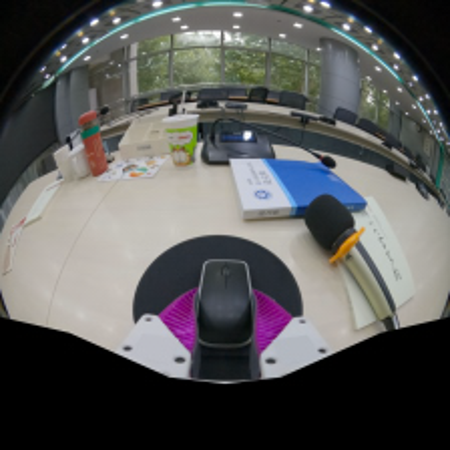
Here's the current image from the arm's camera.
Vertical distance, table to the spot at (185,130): 4.1 inches
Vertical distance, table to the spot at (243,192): 1.0 inches
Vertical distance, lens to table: 8.2 inches
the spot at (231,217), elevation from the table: 0.0 inches
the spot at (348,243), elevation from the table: 2.2 inches
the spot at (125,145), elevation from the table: 2.1 inches
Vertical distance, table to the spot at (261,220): 0.0 inches
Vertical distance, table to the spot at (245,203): 1.1 inches
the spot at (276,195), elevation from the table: 1.1 inches
